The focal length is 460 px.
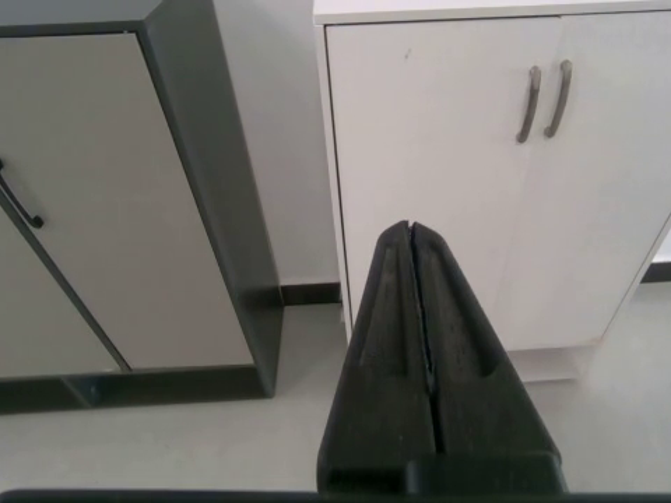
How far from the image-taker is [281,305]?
1233 millimetres

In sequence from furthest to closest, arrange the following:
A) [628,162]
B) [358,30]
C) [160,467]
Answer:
[160,467] > [628,162] > [358,30]

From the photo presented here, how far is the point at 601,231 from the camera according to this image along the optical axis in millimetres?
697

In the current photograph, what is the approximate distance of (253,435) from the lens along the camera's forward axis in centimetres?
102.7

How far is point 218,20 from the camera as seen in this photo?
775mm

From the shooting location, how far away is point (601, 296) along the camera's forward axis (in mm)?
810

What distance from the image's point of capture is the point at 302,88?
859 mm

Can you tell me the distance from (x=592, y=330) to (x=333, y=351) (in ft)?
1.938

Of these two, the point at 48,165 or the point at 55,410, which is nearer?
the point at 48,165

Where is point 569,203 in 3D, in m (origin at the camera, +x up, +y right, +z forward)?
(0.072, 0.346, 0.658)

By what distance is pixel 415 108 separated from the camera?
55.6 centimetres

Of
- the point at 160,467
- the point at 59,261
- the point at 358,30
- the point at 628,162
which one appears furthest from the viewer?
the point at 160,467

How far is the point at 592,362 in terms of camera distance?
100.8cm

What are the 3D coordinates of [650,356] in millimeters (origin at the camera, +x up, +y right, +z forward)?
(-260, 775, 1070)

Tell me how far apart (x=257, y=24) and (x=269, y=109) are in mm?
154

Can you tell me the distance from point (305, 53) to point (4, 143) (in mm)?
462

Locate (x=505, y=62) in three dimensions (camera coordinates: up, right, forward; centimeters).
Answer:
(21.6, 19.3, 51.5)

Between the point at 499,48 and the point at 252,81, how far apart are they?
0.487 m

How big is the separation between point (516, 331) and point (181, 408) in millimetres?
766

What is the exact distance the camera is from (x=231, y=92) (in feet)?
2.748

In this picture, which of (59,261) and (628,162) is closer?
(628,162)

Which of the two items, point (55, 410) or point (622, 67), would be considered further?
point (55, 410)

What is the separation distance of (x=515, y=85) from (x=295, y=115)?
46.9cm
